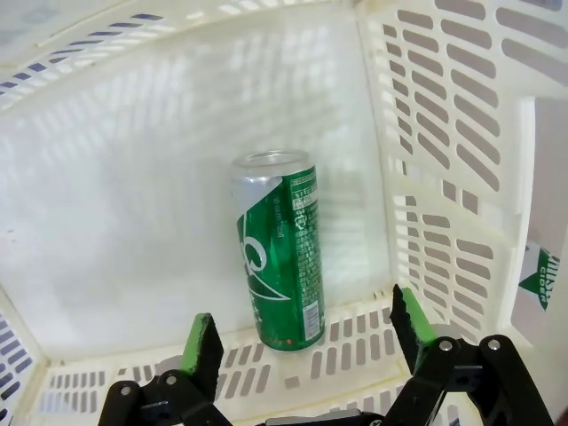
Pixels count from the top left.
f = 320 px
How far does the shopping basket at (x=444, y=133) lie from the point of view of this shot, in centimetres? 14.4 cm.
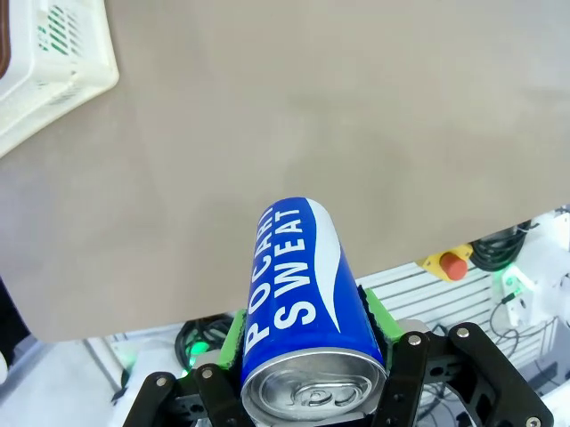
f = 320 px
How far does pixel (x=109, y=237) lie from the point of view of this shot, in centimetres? 40.8 cm.
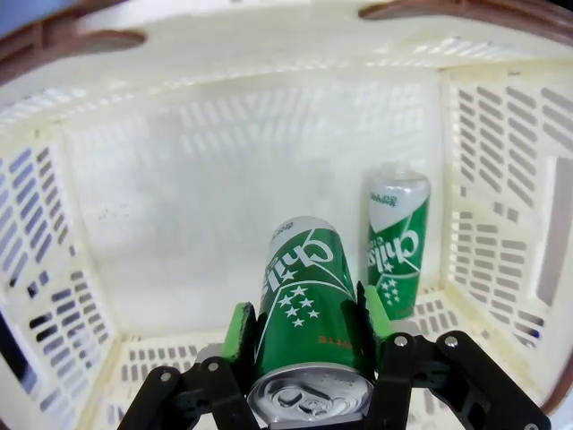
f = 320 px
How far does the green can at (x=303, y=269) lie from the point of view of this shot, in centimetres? 14.5 cm.
